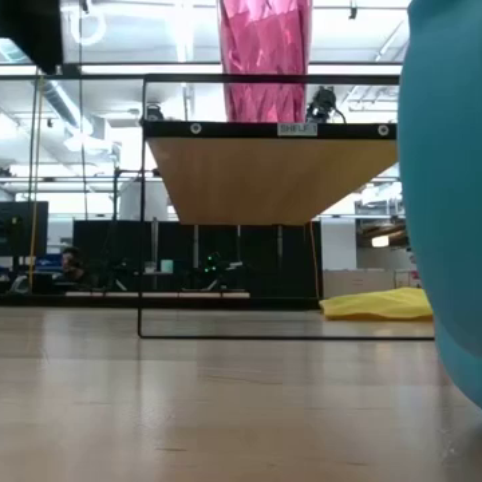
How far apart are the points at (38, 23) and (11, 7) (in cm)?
4.5
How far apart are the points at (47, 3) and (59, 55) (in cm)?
3.9
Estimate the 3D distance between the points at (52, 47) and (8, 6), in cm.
5.8
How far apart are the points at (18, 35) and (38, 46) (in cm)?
1.7
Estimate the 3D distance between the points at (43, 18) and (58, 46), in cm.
2.2
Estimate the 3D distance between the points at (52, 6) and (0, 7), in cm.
4.7
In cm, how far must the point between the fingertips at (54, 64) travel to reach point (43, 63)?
1.0
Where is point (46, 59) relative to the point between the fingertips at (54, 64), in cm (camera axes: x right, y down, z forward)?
-0.8, -0.6, 0.4
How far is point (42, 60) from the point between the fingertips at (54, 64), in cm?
1.1
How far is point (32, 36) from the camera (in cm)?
36.3
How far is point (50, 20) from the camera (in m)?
0.34
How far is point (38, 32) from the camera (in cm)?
34.0
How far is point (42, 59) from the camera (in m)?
0.36
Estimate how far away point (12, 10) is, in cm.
36.0
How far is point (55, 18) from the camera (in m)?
0.35
